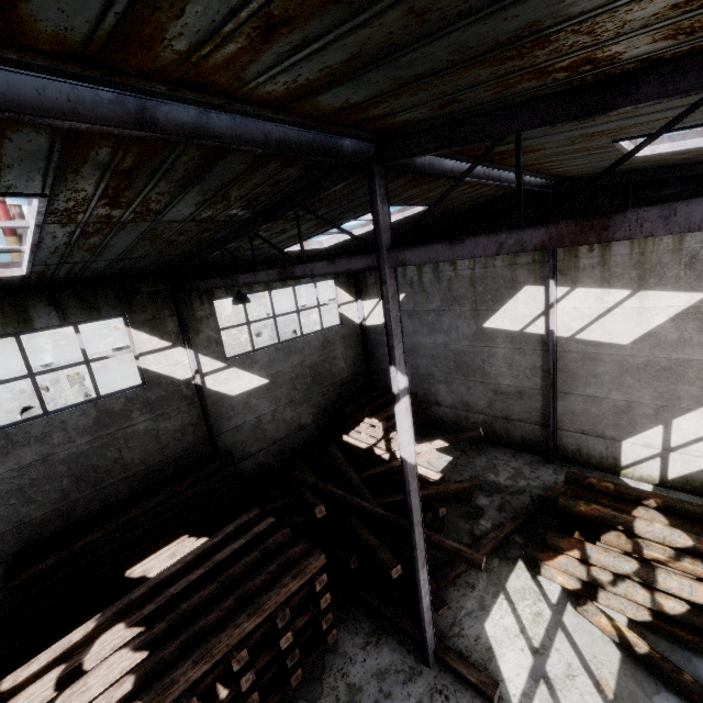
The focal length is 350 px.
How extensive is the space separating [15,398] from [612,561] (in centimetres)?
3338

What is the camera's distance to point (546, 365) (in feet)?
36.9

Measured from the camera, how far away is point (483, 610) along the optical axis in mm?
7352

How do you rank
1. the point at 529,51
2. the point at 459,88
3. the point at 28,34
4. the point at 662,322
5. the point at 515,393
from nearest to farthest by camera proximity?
the point at 28,34 < the point at 529,51 < the point at 459,88 < the point at 662,322 < the point at 515,393

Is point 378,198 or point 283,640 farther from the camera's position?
point 283,640

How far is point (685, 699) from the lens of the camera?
5559mm

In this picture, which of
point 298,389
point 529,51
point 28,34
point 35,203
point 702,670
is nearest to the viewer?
point 28,34

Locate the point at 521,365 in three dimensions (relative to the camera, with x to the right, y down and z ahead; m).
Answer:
(5.70, 0.46, 11.81)

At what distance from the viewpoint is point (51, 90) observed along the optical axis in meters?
2.24

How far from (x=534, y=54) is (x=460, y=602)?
9.13 m

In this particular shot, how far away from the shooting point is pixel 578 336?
1043cm

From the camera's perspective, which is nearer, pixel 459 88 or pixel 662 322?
pixel 459 88

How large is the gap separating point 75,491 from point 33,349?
13.5 metres

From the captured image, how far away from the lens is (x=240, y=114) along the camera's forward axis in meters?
3.09

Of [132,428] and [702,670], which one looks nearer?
[702,670]

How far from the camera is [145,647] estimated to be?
5570 millimetres

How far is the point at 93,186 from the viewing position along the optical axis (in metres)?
3.88

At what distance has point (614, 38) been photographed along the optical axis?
7.26ft

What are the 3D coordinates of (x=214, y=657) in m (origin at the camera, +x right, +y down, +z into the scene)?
(-2.07, 4.64, 5.33)

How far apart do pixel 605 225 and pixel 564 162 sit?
4666mm

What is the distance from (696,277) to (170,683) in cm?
1302

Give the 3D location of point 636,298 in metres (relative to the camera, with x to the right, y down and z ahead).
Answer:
(7.51, -1.40, 9.27)

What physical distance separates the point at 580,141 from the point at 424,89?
354 centimetres
